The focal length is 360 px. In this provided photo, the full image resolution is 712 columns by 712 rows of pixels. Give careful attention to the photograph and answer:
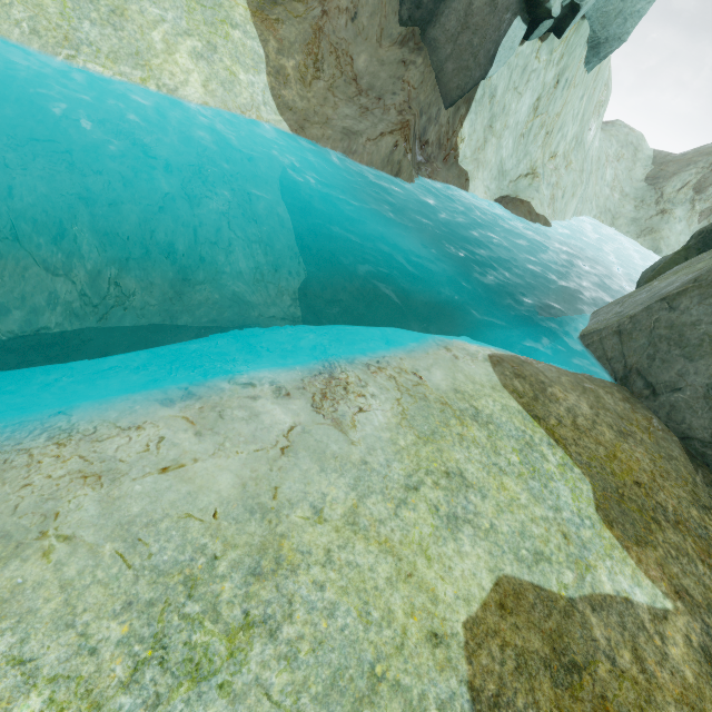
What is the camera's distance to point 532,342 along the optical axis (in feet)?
50.5

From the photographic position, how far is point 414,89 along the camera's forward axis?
1725 cm

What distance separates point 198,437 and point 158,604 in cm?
179

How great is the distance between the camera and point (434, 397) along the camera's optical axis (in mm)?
6750

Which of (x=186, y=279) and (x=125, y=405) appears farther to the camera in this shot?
(x=186, y=279)

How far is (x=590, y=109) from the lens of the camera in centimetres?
2447

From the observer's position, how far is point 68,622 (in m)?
2.91

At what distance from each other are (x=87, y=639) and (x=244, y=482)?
5.88ft

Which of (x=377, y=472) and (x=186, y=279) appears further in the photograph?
(x=186, y=279)

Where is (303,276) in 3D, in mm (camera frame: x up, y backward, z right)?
(3484, -15594, -2315)

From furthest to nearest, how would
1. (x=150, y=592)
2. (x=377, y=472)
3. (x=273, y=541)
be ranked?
(x=377, y=472) → (x=273, y=541) → (x=150, y=592)

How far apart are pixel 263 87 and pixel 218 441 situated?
1641 centimetres

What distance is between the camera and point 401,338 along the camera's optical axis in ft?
27.3

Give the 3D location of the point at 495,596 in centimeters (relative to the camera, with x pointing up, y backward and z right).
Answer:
(-304, -449, 176)

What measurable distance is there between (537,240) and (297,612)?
80.6ft

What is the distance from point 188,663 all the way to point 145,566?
904 millimetres

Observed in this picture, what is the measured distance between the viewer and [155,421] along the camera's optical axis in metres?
4.55

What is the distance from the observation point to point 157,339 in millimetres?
11828

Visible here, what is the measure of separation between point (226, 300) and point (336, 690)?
1208cm

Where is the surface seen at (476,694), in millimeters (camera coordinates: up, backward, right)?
(-3516, -3695, 1253)

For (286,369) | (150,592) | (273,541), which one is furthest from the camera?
(286,369)

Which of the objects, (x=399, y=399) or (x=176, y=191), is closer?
(x=399, y=399)

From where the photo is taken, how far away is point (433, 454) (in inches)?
224
